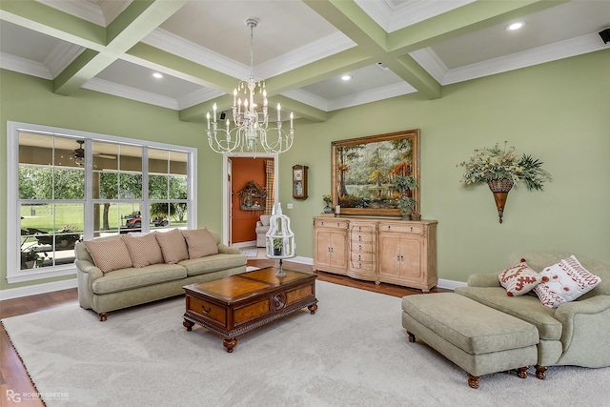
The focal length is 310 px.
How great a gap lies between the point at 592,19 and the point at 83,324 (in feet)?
20.3

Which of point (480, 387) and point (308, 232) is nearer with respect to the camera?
point (480, 387)

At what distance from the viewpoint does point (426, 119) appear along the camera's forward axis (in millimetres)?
4953

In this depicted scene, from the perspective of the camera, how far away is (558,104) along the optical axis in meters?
3.89

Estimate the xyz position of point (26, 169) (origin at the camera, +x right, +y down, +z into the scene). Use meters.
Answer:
(-3.89, -0.48, 4.36)

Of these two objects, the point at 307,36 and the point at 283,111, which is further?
the point at 283,111

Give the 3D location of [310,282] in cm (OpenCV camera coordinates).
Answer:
(6, 92, 361)

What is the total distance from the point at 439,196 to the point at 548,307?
2457mm

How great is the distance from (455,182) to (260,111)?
3.52 metres

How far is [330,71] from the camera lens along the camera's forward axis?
3820 millimetres

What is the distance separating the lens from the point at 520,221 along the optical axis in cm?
413

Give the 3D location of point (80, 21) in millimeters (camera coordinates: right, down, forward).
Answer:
(-2192, -1778, 3049)

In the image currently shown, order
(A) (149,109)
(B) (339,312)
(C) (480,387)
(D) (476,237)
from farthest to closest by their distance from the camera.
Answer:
(A) (149,109)
(D) (476,237)
(B) (339,312)
(C) (480,387)

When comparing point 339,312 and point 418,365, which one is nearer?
point 418,365

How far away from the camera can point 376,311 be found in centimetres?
372

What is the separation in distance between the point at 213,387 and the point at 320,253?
12.0ft

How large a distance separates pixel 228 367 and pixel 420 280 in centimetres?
310

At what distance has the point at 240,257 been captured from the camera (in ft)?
15.8

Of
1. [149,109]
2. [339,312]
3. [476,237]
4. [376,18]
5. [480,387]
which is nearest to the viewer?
[480,387]

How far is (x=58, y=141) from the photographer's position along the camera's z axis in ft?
15.3

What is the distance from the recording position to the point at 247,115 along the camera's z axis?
3447 millimetres

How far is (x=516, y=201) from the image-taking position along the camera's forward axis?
4156mm

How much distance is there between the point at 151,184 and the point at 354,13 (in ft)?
14.9
